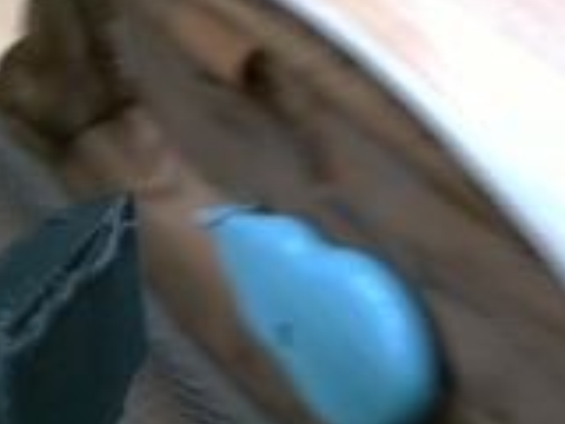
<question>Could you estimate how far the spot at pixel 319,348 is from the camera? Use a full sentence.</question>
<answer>The spot at pixel 319,348 has a depth from the camera of 7.4 inches.</answer>
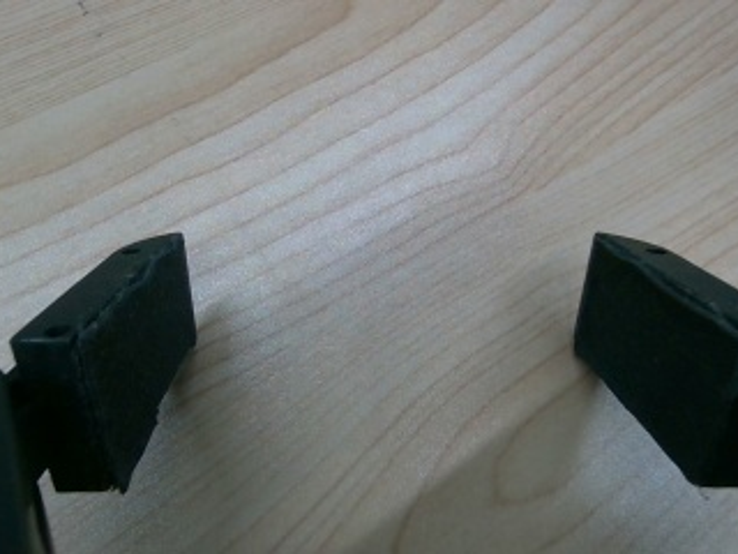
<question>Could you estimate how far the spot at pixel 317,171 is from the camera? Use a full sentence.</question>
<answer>The spot at pixel 317,171 has a depth from the camera of 4.8 inches.</answer>
